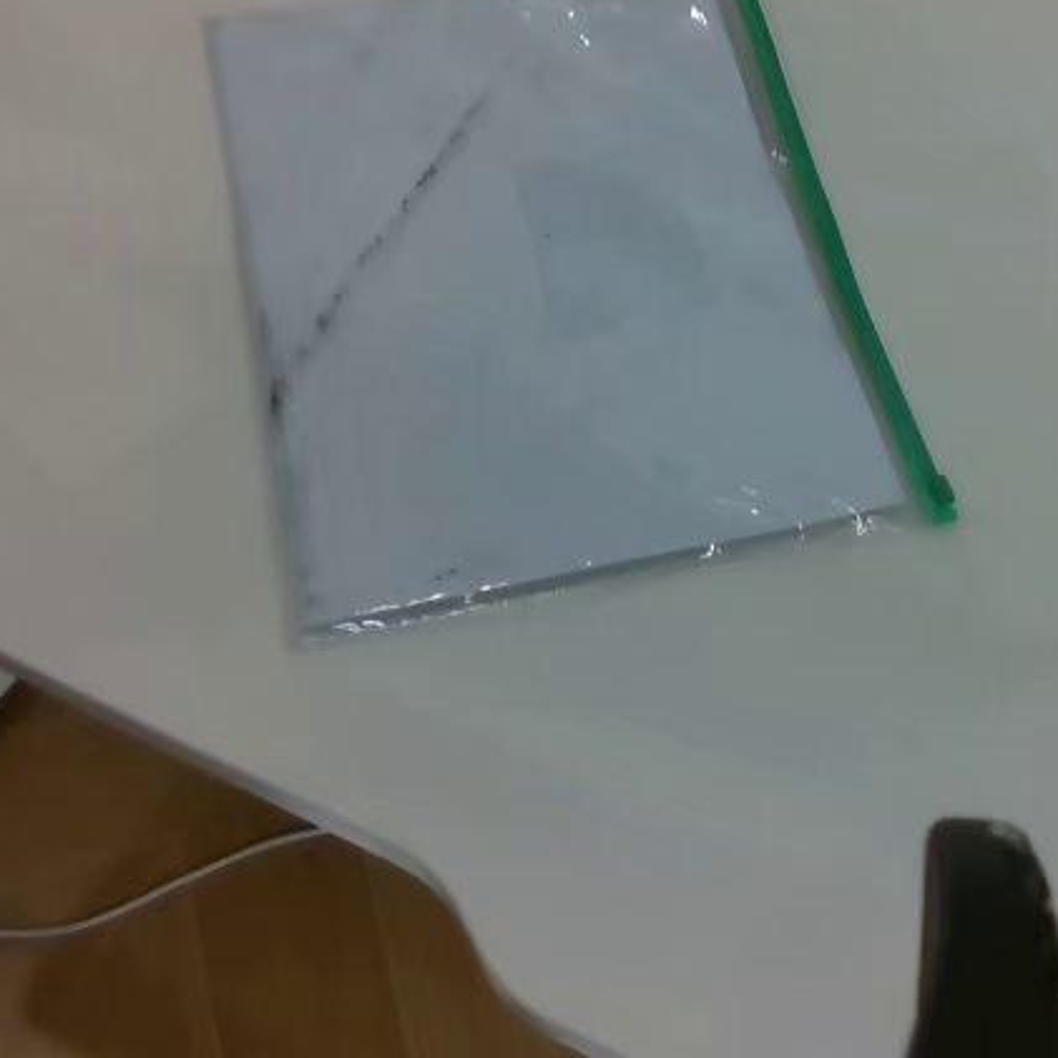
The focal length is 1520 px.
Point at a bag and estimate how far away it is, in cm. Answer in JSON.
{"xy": [536, 270], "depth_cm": 60.9}
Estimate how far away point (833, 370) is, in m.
0.59
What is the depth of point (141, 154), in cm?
63.4
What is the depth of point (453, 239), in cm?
61.6
